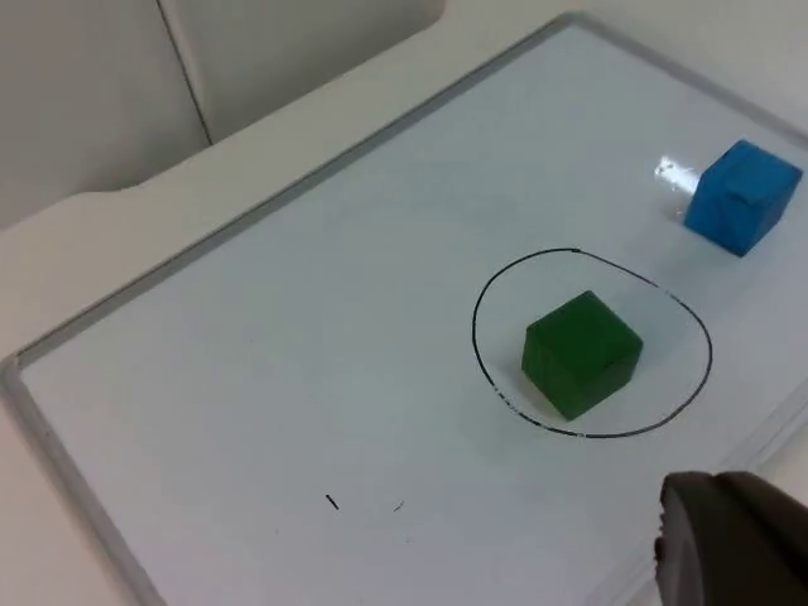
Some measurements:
real distance the blue cube at (741, 197) to the green cube at (582, 351) = 17.0 cm
the green cube at (582, 351) width, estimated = 6.9 cm
